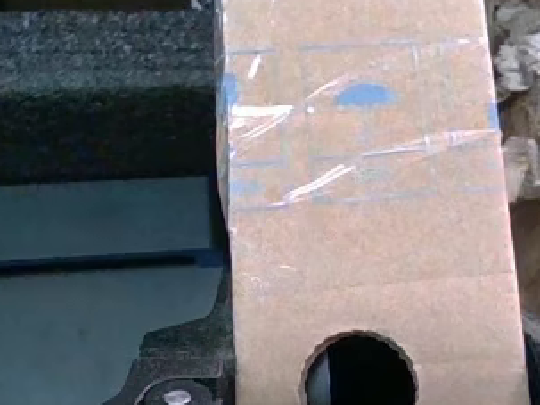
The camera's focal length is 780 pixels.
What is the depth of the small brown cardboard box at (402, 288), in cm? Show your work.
Real size ~ 4.7 cm
Opposite edges: (233, 307), (513, 277)
Apparent size = sqrt((513 - 233)**2 + (307 - 277)**2) = 282 px
Depth = focal length * real size / apparent size = 780 * 4.7 / 282 = 13.0 cm
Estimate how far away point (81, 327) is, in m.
0.360
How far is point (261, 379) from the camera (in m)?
0.126
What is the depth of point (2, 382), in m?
0.348
